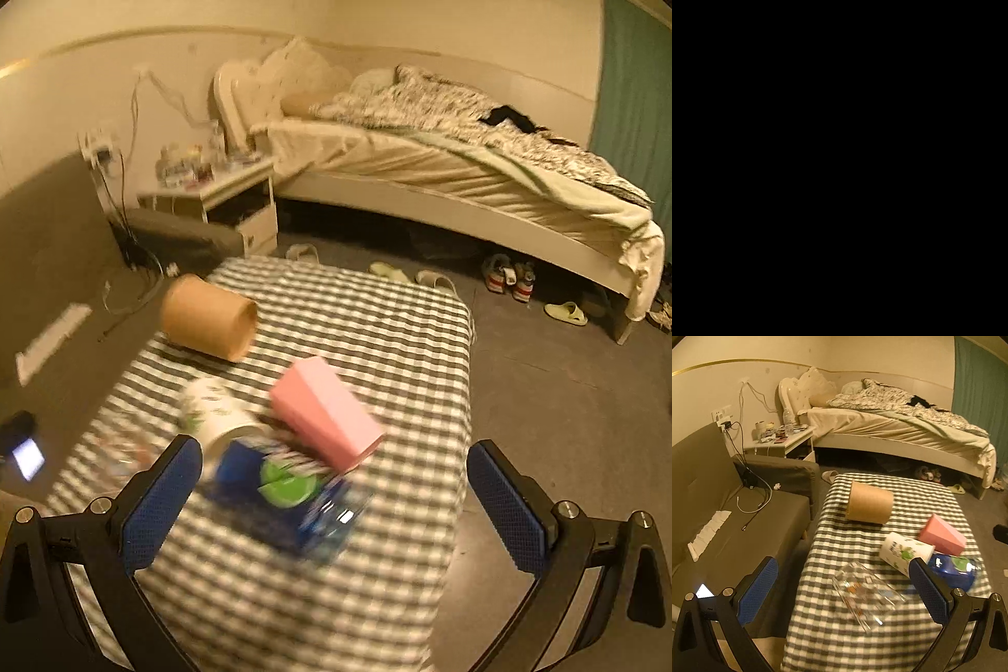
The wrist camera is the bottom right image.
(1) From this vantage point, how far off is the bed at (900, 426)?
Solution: Its depth is about 113.7 cm.
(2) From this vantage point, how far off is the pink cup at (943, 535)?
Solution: Its depth is about 24.9 cm.
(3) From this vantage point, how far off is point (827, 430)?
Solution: Its depth is about 130.8 cm.
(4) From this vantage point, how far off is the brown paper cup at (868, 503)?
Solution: Its depth is about 29.9 cm.
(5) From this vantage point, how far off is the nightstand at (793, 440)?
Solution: Its depth is about 97.0 cm.
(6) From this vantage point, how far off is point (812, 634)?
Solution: Its depth is about 17.6 cm.
